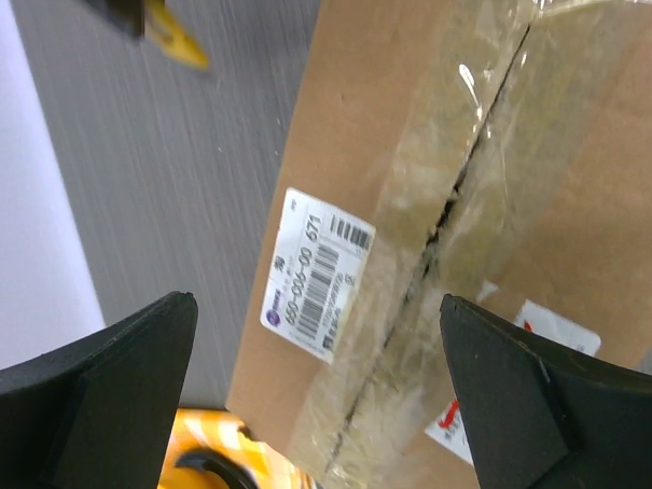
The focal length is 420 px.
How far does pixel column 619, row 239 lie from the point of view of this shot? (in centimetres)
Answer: Close to 12.3 centimeters.
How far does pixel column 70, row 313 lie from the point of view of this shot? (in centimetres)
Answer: Close to 51.1 centimeters.
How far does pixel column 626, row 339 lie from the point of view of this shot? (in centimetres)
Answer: Close to 12.7 centimeters.
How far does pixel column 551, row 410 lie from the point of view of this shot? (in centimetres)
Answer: Close to 7.8 centimeters.
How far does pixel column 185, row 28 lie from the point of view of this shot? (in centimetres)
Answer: Close to 32.3 centimeters.
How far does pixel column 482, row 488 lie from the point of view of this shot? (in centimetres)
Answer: Close to 11.1 centimeters.
